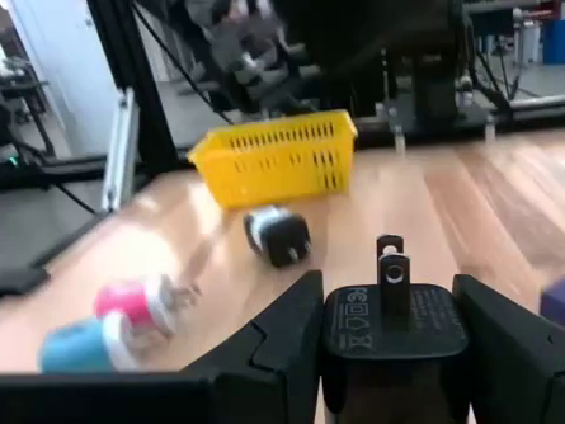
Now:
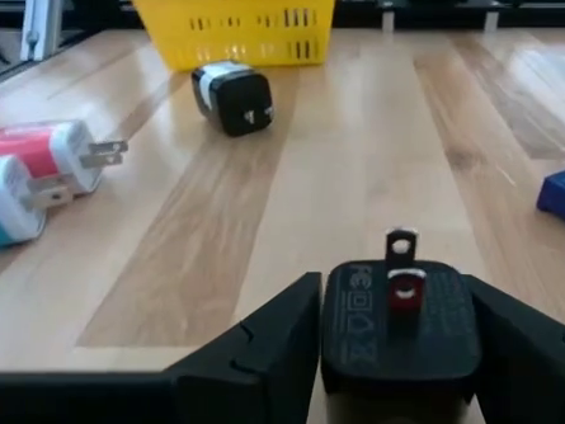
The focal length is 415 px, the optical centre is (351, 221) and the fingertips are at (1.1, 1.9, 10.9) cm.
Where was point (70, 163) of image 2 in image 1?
[161, 313]
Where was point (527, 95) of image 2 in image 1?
[527, 204]
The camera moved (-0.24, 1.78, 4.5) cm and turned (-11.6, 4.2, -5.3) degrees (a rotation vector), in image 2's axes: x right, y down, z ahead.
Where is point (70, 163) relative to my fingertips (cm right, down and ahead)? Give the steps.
Match in image 1: (161, 313)
Lens distortion: small
Without the rotation = (161, 313) rotated by (11.6, -4.2, 5.3) degrees = (123, 210)
Shift in x = 123 - 70 = 53 px
Pixels from centre = 123 - 351 = -228 px
Depth = (focal length * move right - pixels from centre * move ahead) / shift = (415 * (-0.24) - (-228) * 4.5) / 53 = (-99.6 - (-1026)) / 53 = 926.4 / 53 = 17.5 cm
Right of the camera: about -12.0 cm
Down from the camera: about -2.5 cm
Offset = (right, down, depth) - fingertips = (-12.0, -2.5, 17.5) - (1.1, 1.9, 10.9) = (-13.1, -4.4, 6.6) cm
Between the fingers? no
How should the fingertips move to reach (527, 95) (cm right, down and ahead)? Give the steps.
Match in image 1: (527, 204)
Lens distortion: small
Without the rotation = (527, 204) rotated by (11.6, -4.2, 5.3) degrees = (501, 135)
Shift in y = 135 - 95 = 40 px
Pixels from centre = 135 - 221 = -86 px
Depth = (focal length * move down - pixels from centre * move ahead) / shift = (415 * 1.78 - (-86) * 4.5) / 40 = (738.7 - (-387)) / 40 = 1125.7 / 40 = 28.1 cm
Right of the camera = (x - centre x) * depth / focal length = (527 - 351) * 28.1 / 415 = 11.9 cm
Down from the camera = (y - centre y) * depth / focal length = (95 - 221) * 28.1 / 415 = -8.5 cm
Offset = (right, down, depth) - fingertips = (11.9, -8.5, 28.1) - (1.1, 1.9, 10.9) = (10.8, -10.4, 17.2) cm
Between the fingers? no
